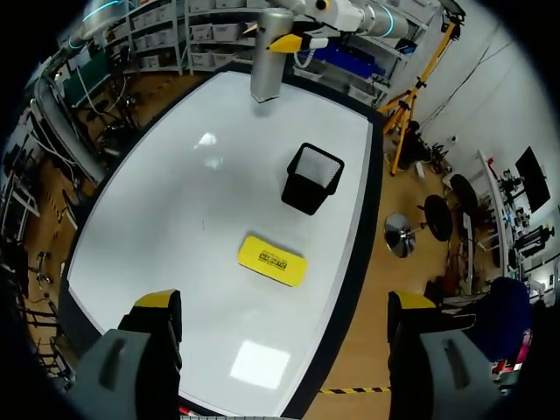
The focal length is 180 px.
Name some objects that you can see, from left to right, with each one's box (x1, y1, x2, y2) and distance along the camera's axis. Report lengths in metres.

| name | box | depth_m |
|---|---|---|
| yellow whiteboard eraser | [238, 235, 307, 287] | 0.283 |
| black mesh pen holder | [282, 143, 344, 215] | 0.270 |
| white storage bin | [293, 66, 322, 81] | 1.436 |
| white storage bin | [348, 86, 376, 106] | 1.462 |
| yellow tripod | [377, 18, 460, 176] | 1.148 |
| black round stool | [384, 195, 452, 258] | 1.269 |

